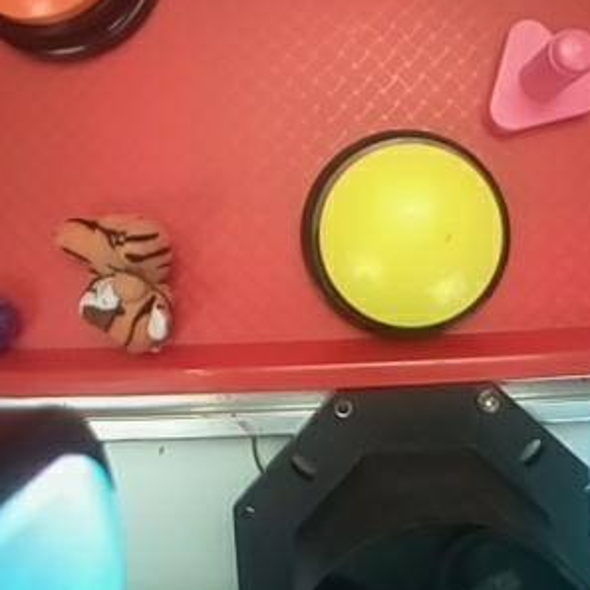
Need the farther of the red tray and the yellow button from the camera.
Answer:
the red tray
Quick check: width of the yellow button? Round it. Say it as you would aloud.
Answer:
eight centimetres
